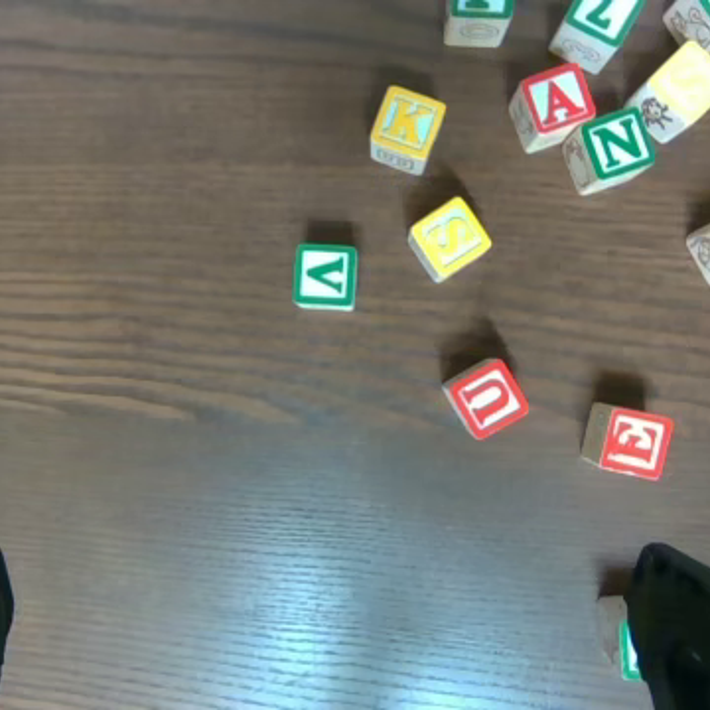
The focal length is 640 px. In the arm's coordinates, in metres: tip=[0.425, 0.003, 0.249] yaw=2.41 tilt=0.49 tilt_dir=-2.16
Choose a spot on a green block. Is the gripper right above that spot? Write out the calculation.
Green block: pixel (328, 263)
Spot straight below the gripper: (347, 430)
Error right in the picture ≈ -0.009 m
Error up in the picture ≈ 0.086 m
Picture right, in the arm's axes = (cos(yaw), sin(yaw)) = (cos(2.41), sin(2.41)) = (-0.744, 0.668)
Picture up, in the arm's axes = (-sin(yaw), cos(yaw)) = (-0.668, -0.744)
Move = error right × picture right + error up × picture up = -0.009 × (-0.744, 0.668) + 0.086 × (-0.668, -0.744) = (-0.051, -0.070) m
New position = tip + move = (0.425, 0.003) + (-0.051, -0.070) = (0.374, -0.067) m
Length of the move = √((-0.051)² + (-0.070)²) = 0.087 m
Lined up (within 0.02 m)? 0.087 ≥ 0.02, so no
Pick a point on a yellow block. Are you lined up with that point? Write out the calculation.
Yellow block: pixel (691, 81)
Spot straight below the gripper: (347, 430)
Error right in the picture ≈ 0.165 m
Error up in the picture ≈ 0.172 m
Picture right, in the arm's axes = (cos(yaw), sin(yaw)) = (cos(2.41), sin(2.41)) = (-0.744, 0.668)
Picture up, in the arm's axes = (-sin(yaw), cos(yaw)) = (-0.668, -0.744)
Move = error right × picture right + error up × picture up = 0.165 × (-0.744, 0.668) + 0.172 × (-0.668, -0.744) = (-0.238, -0.018) m
New position = tip + move = (0.425, 0.003) + (-0.238, -0.018) = (0.187, -0.015) m
Length of the move = √((-0.238)² + (-0.018)²) = 0.239 m
Lined up (within 0.02 m)? 0.239 ≥ 0.02, so no
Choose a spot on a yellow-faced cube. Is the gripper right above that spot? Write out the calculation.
Yellow-faced cube: pixel (450, 239)
Spot straight below the gripper: (347, 430)
Error right in the picture ≈ 0.051 m
Error up in the picture ≈ 0.097 m
Picture right, in the arm's axes = (cos(yaw), sin(yaw)) = (cos(2.41), sin(2.41)) = (-0.744, 0.668)
Picture up, in the arm's axes = (-sin(yaw), cos(yaw)) = (-0.668, -0.744)
Move = error right × picture right + error up × picture up = 0.051 × (-0.744, 0.668) + 0.097 × (-0.668, -0.744) = (-0.103, -0.038) m
New position = tip + move = (0.425, 0.003) + (-0.103, -0.038) = (0.322, -0.035) m
Length of the move = √((-0.103)² + (-0.038)²) = 0.110 m
Lined up (within 0.02 m)? 0.110 ≥ 0.02, so no
